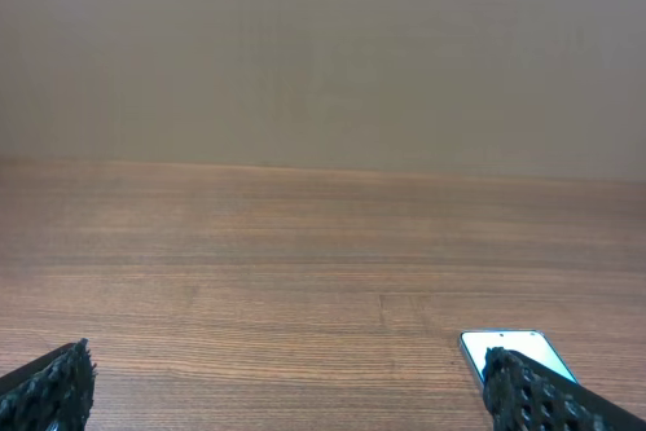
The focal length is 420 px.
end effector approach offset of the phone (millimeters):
181
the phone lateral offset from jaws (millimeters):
143 right
